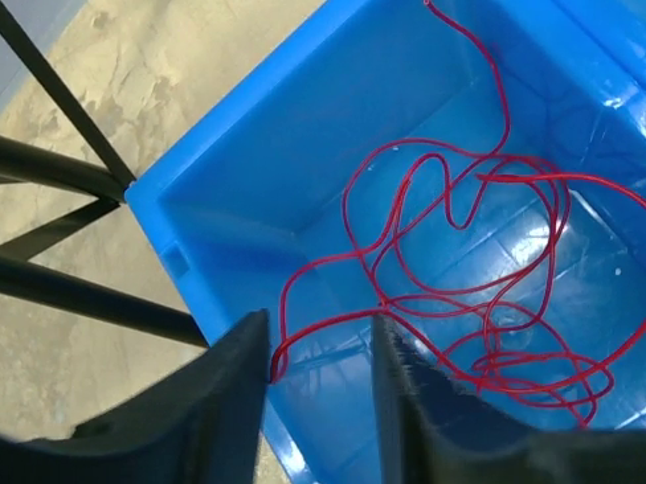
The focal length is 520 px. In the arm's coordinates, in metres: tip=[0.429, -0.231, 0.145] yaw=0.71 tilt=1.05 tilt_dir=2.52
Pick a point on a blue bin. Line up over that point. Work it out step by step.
Blue bin: pixel (237, 206)
Spot straight below the gripper: (416, 321)
Error right in the image ~ -0.061 m
Error up in the image ~ 0.049 m
Image right, in the arm's axes = (cos(yaw), sin(yaw)) = (cos(0.71), sin(0.71)) = (0.758, 0.652)
Image up, in the arm's axes = (-sin(yaw), cos(yaw)) = (-0.652, 0.758)
Move = error right * image right + error up * image up = -0.061 * (0.758, 0.652) + 0.049 * (-0.652, 0.758) = (-0.078, -0.003) m
Goal = tip + move = (0.429, -0.231) + (-0.078, -0.003) = (0.351, -0.234) m
Length of the move = sqrt((-0.078)**2 + (-0.003)**2) = 0.078 m
Lined up before moving (within 0.02 m)? 0.078 >= 0.02, so no
